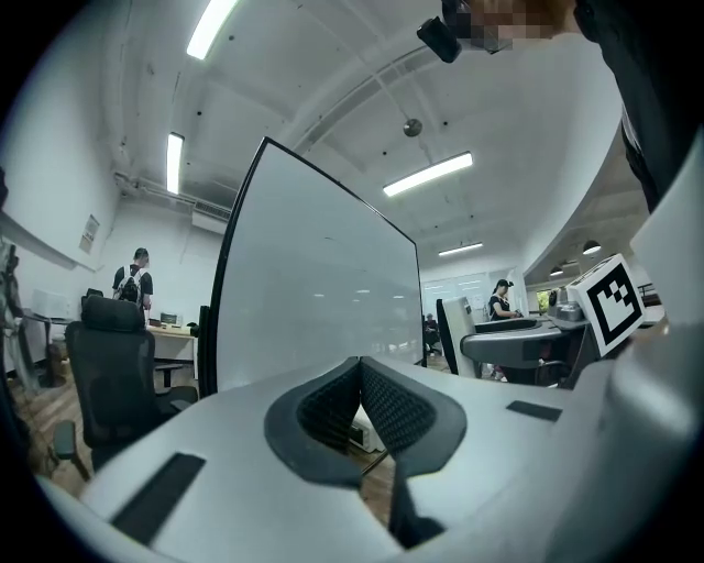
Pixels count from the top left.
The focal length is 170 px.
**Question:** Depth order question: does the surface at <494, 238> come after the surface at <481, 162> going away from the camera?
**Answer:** yes

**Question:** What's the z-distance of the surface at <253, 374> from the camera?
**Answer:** 34.0 cm

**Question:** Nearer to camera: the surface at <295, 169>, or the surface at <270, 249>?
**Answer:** the surface at <270, 249>

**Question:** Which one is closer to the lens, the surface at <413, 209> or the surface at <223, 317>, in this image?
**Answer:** the surface at <223, 317>

